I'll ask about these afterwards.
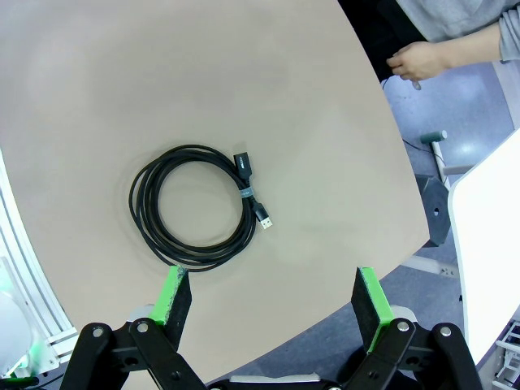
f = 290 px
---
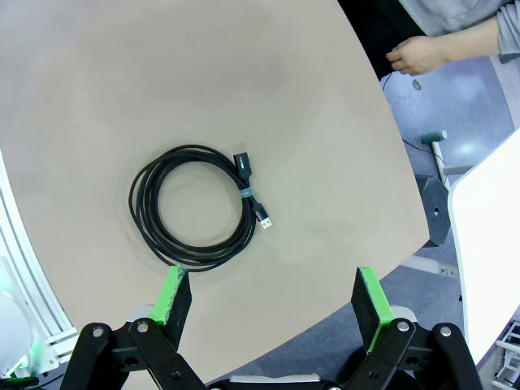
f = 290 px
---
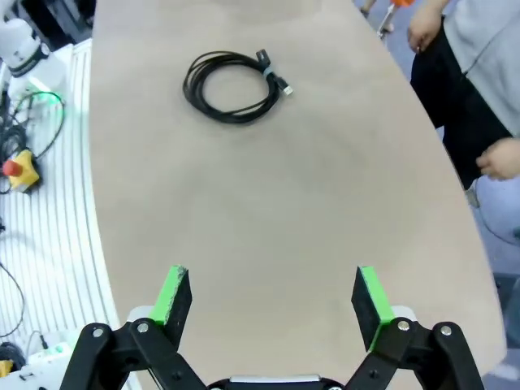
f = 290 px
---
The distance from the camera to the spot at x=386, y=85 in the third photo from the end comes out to 155.6 centimeters.
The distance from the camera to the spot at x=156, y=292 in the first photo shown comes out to 35.5 centimeters.
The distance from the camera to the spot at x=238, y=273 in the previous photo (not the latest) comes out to 38.8 centimeters.
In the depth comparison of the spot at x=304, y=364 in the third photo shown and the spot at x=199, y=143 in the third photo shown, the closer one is the spot at x=304, y=364 in the third photo shown.
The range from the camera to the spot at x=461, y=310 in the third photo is 37.1 centimeters.
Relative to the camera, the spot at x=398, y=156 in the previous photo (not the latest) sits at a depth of 47.3 centimeters.
